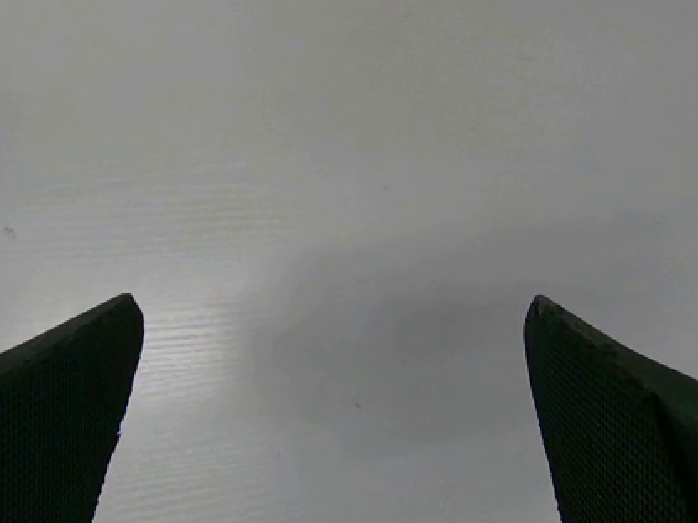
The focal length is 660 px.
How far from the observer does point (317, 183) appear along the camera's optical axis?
1.269ft

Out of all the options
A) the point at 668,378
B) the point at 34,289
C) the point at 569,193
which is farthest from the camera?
the point at 569,193

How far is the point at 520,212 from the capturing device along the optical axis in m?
0.395

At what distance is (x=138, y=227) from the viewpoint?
37.7 centimetres

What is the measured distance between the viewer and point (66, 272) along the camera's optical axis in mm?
372

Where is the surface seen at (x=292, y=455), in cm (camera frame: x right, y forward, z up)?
(-3.1, 37.2, -10.8)

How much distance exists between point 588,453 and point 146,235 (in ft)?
1.030

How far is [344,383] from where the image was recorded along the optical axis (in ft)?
1.241

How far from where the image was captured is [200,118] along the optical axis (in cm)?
38.5

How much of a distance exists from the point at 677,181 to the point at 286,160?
0.242 meters

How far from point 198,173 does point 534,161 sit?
20.1 cm

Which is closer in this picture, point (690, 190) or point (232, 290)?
point (232, 290)

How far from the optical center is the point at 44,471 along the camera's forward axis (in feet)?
0.341

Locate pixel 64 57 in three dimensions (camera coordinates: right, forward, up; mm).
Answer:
(-167, 381, 120)

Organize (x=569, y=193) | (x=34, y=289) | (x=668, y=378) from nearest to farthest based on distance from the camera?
1. (x=668, y=378)
2. (x=34, y=289)
3. (x=569, y=193)

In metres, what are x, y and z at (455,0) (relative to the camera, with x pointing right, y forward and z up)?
(0.067, 0.403, 0.163)

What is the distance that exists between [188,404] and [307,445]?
0.070 m

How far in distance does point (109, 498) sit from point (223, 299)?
0.123m

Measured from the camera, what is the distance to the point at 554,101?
40.2cm

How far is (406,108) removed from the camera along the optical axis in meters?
0.395

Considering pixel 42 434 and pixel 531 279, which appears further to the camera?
pixel 531 279

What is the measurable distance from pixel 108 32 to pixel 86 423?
327 millimetres

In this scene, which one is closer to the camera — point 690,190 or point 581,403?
point 581,403
